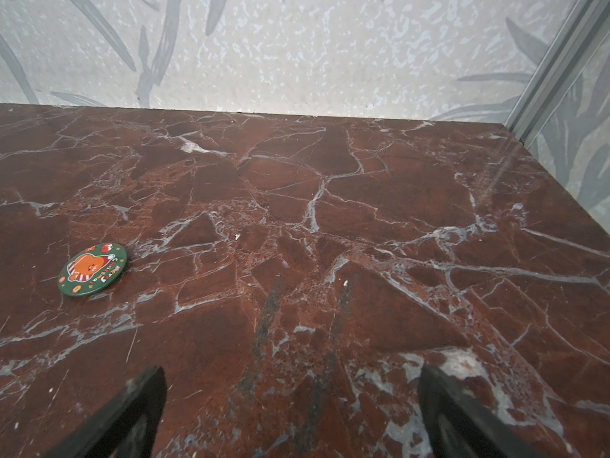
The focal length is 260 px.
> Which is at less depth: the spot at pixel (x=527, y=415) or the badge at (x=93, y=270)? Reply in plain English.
Between the spot at pixel (x=527, y=415) and the badge at (x=93, y=270), the one more in the foreground is the spot at pixel (x=527, y=415).
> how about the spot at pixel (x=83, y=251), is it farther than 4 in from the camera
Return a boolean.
True
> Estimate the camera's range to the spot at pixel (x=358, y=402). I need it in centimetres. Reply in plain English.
The spot at pixel (x=358, y=402) has a depth from the camera of 15.4 cm.
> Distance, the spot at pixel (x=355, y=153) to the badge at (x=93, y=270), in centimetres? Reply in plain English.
The actual distance between the spot at pixel (x=355, y=153) and the badge at (x=93, y=270) is close to 29.5 cm.
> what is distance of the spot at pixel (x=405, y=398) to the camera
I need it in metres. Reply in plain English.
The estimated depth of the spot at pixel (x=405, y=398) from the camera is 0.157 m.
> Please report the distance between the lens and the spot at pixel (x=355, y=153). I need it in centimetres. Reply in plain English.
Measured from the camera, the spot at pixel (x=355, y=153) is 33.3 cm away.
